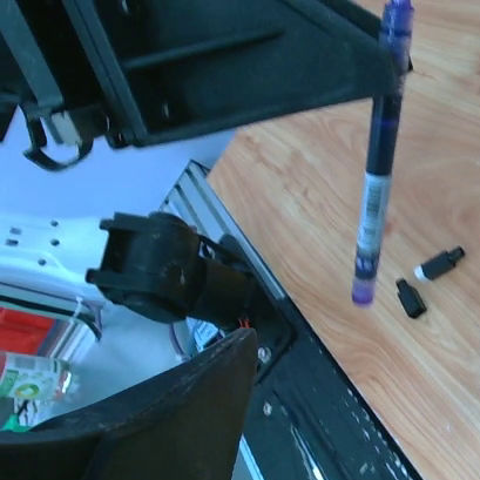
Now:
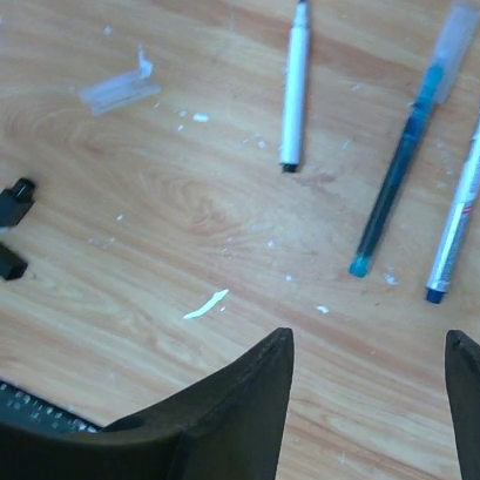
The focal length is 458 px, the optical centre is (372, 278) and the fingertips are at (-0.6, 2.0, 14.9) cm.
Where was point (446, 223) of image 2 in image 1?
out of view
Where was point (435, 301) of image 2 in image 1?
out of view
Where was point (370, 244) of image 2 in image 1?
out of view
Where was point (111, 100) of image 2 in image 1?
out of view
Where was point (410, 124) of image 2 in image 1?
out of view
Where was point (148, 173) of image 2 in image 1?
out of view
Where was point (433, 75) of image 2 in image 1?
out of view
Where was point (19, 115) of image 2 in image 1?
[476, 206]
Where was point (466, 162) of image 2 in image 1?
out of view
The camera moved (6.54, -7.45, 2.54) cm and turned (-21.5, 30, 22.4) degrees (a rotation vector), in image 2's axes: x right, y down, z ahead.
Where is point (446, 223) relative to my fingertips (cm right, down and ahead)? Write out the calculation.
Match in image 1: out of view, so can't triangulate
Estimated depth ≈ 23.3 cm
Right of the camera = (x - centre x) × depth / focal length = (446 - 372) × 23.3 / 458 = 3.8 cm
Down from the camera = (y - centre y) × depth / focal length = (223 - 278) × 23.3 / 458 = -2.8 cm
Offset = (right, down, depth) - fingertips = (3.8, -2.8, 23.3) - (-0.6, 2.0, 14.9) = (4.4, -4.8, 8.4) cm
Between the fingers? no
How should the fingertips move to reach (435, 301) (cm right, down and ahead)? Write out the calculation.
Match in image 1: out of view, so can't triangulate
Estimated depth ≈ 24.0 cm
Right of the camera = (x - centre x) × depth / focal length = (435 - 372) × 24.0 / 458 = 3.3 cm
Down from the camera = (y - centre y) × depth / focal length = (301 - 278) × 24.0 / 458 = 1.2 cm
Offset = (right, down, depth) - fingertips = (3.3, 1.2, 24.0) - (-0.6, 2.0, 14.9) = (3.9, -0.8, 9.1) cm
Between the fingers? no
